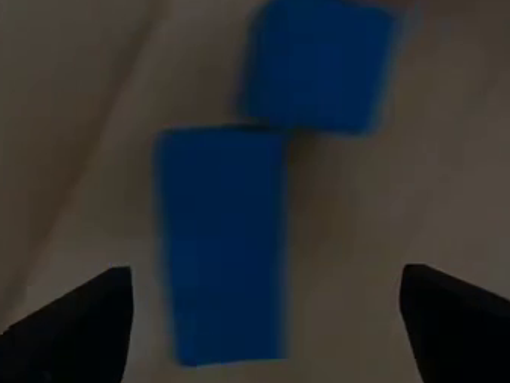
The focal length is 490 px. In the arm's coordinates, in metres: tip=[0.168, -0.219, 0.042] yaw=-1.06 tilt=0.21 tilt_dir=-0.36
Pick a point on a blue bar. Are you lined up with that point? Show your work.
Blue bar: pixel (221, 244)
Where the gripper would land: (250, 256)
Gap right in the image ≈ -0.007 m
Gap up in the image ≈ 0.004 m
Image right, in the arm's axes = (cos(yaw), sin(yaw)) = (cos(-1.06), sin(-1.06)) = (0.489, -0.872)
Image up, in the arm's axes = (-sin(yaw), cos(yaw)) = (0.872, 0.489)
Move = gap right × image right + gap up × image up = -0.007 × (0.489, -0.872) + 0.004 × (0.872, 0.489) = (0.000, 0.008) m
New position = tip + move = (0.168, -0.219) + (0.000, 0.008) = (0.168, -0.211) m
Distance to move = √(0.000² + 0.008²) = 0.008 m
Lined up (within 0.02 m)? 0.008 < 0.02, so yes
